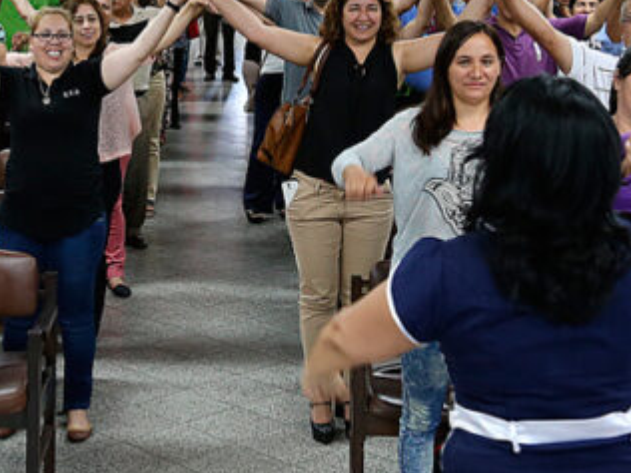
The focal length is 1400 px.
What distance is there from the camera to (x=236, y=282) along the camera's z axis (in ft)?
24.7

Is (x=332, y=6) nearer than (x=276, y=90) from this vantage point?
Yes

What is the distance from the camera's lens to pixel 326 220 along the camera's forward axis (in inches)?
190

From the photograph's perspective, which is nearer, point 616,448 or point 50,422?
point 616,448

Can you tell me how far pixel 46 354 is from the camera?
4507 mm

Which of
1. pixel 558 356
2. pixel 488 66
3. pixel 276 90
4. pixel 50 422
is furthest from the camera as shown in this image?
pixel 276 90

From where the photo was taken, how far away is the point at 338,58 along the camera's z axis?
16.0 feet

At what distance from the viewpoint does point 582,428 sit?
2170 millimetres

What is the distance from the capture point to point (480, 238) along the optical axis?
2148 mm

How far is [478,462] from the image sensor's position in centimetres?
220

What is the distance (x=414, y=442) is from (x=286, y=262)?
4.03m

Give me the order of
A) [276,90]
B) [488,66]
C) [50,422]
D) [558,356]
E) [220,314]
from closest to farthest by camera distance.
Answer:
1. [558,356]
2. [488,66]
3. [50,422]
4. [220,314]
5. [276,90]

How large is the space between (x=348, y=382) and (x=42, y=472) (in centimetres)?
109

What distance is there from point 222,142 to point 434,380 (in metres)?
8.71

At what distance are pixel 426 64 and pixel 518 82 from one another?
2.78m

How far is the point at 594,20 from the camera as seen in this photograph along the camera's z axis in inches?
267

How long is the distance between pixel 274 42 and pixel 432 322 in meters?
2.92

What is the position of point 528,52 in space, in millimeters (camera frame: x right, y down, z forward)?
(802, -699, 5369)

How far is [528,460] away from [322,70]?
2883 millimetres

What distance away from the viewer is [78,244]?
16.2 feet

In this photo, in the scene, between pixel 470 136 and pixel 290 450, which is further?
pixel 290 450

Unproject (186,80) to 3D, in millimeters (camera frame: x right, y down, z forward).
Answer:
(-1650, -1992, 17780)

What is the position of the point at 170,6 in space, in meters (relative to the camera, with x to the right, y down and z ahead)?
(-0.56, -0.89, 5.36)
